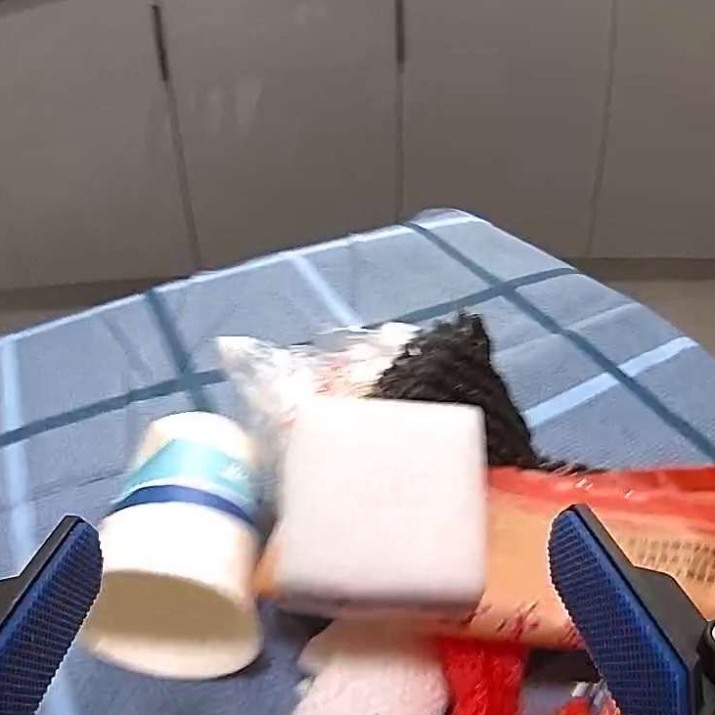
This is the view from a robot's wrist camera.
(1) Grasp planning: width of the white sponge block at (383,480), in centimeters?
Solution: 5
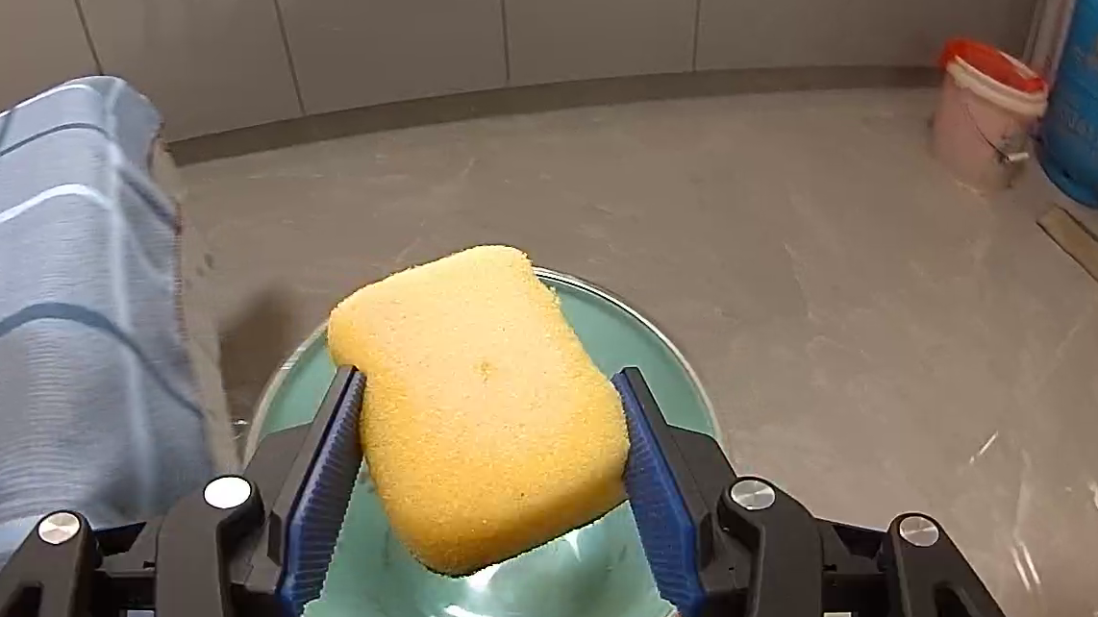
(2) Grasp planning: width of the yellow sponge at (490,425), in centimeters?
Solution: 5
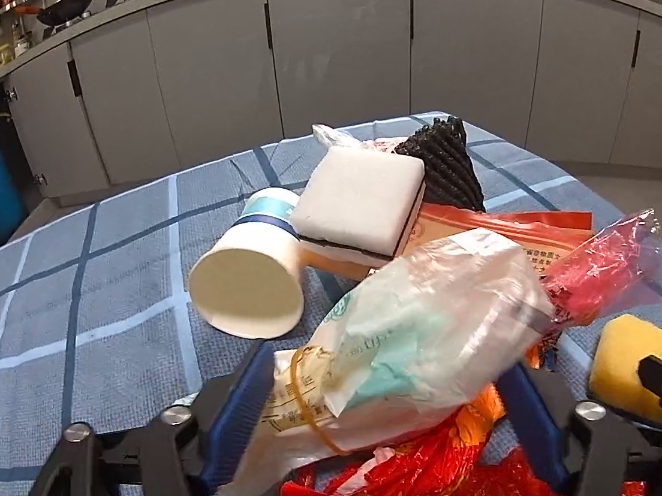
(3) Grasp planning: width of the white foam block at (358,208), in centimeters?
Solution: 6
